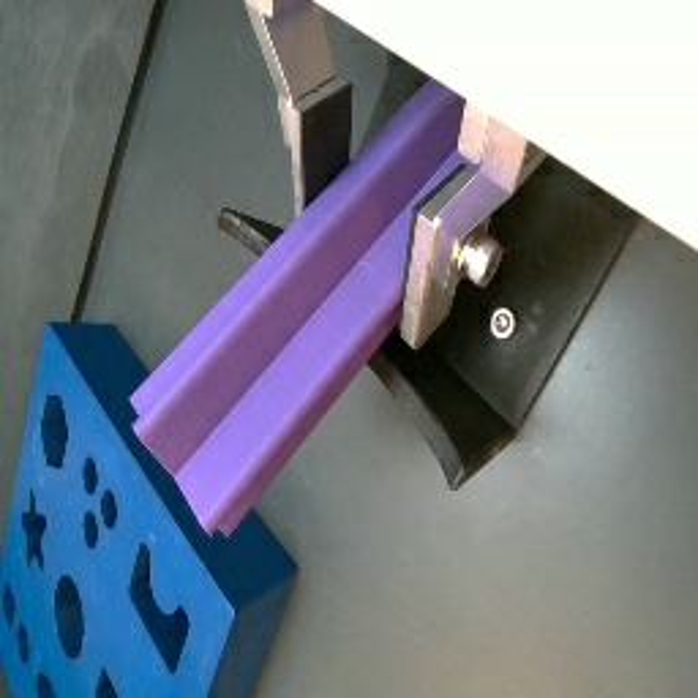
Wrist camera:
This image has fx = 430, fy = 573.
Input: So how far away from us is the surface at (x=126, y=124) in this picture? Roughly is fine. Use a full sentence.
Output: From the lens, the surface at (x=126, y=124) is about 33 cm away.
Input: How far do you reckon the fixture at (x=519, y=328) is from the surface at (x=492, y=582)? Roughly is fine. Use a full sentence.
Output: The segment joining the fixture at (x=519, y=328) and the surface at (x=492, y=582) has a length of 8 cm.
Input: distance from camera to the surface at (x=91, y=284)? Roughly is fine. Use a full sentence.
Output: Judging by eye, the surface at (x=91, y=284) is 37 cm from the camera.
